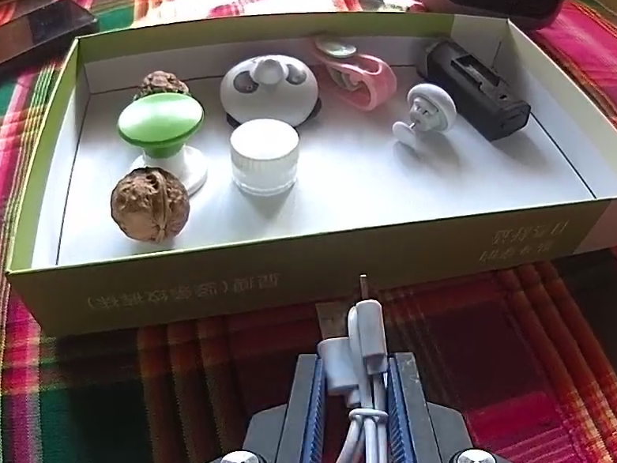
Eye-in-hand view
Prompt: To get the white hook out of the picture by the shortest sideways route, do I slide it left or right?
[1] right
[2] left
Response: 1

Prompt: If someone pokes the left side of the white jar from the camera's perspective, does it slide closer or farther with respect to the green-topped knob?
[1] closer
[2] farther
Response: 2

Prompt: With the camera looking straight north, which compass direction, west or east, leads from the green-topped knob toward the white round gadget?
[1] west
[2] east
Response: 2

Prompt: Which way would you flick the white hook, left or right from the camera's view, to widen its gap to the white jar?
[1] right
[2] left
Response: 1

